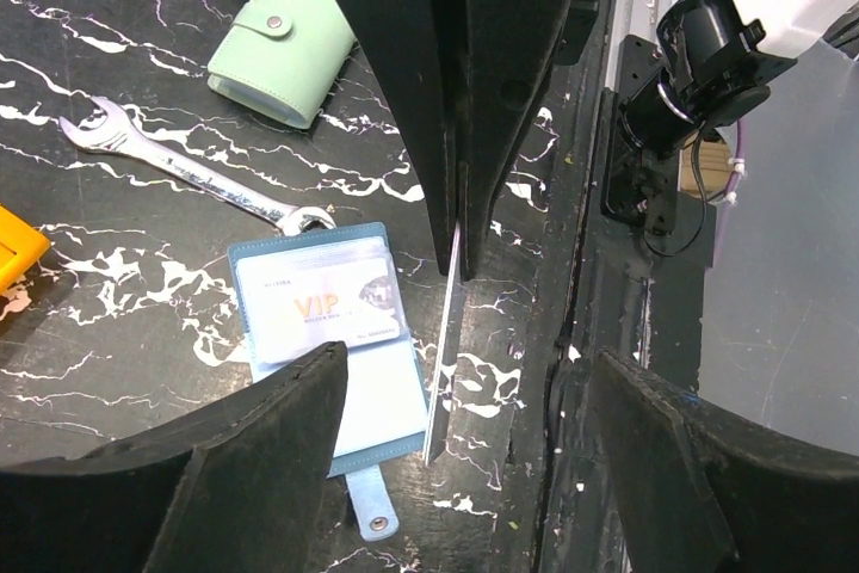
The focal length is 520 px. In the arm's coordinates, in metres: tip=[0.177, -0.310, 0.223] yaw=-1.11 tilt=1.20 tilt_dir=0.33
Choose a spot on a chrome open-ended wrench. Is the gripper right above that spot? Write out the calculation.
Chrome open-ended wrench: at (113, 137)
Where the gripper would land: (443, 366)
Offset right in the image ≈ -0.178 m
Offset up in the image ≈ 0.166 m
Image right, in the arm's axes = (cos(yaw), sin(yaw)) = (cos(-1.11), sin(-1.11)) = (0.445, -0.896)
Image up, in the arm's axes = (-sin(yaw), cos(yaw)) = (0.896, 0.445)
Move = offset right × image right + offset up × image up = -0.178 × (0.445, -0.896) + 0.166 × (0.896, 0.445) = (0.070, 0.233) m
Goal = tip + move = (0.177, -0.310) + (0.070, 0.233) = (0.247, -0.077) m
Length of the move = √(0.070² + 0.233²) = 0.243 m
Lined up (within 0.02 m)? 0.243 ≥ 0.02, so no
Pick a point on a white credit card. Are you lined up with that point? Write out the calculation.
White credit card: at (314, 305)
Where the gripper would land: (443, 366)
Offset right in the image ≈ -0.042 m
Offset up in the image ≈ 0.061 m
Image right, in the arm's axes = (cos(yaw), sin(yaw)) = (cos(-1.11), sin(-1.11)) = (0.445, -0.896)
Image up, in the arm's axes = (-sin(yaw), cos(yaw)) = (0.896, 0.445)
Move = offset right × image right + offset up × image up = -0.042 × (0.445, -0.896) + 0.061 × (0.896, 0.445) = (0.036, 0.065) m
Goal = tip + move = (0.177, -0.310) + (0.036, 0.065) = (0.213, -0.245) m
Length of the move = √(0.036² + 0.065²) = 0.074 m
Lined up (within 0.02 m)? 0.074 ≥ 0.02, so no
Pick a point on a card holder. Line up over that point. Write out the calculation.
Card holder: at (282, 53)
Where the gripper would land: (443, 366)
Offset right in the image ≈ -0.081 m
Offset up in the image ≈ 0.235 m
Image right, in the arm's axes = (cos(yaw), sin(yaw)) = (cos(-1.11), sin(-1.11)) = (0.445, -0.896)
Image up, in the arm's axes = (-sin(yaw), cos(yaw)) = (0.896, 0.445)
Move = offset right × image right + offset up × image up = -0.081 × (0.445, -0.896) + 0.235 × (0.896, 0.445) = (0.175, 0.177) m
Goal = tip + move = (0.177, -0.310) + (0.175, 0.177) = (0.352, -0.133) m
Length of the move = √(0.175² + 0.177²) = 0.249 m
Lined up already (within 0.02 m)? 0.249 ≥ 0.02, so no
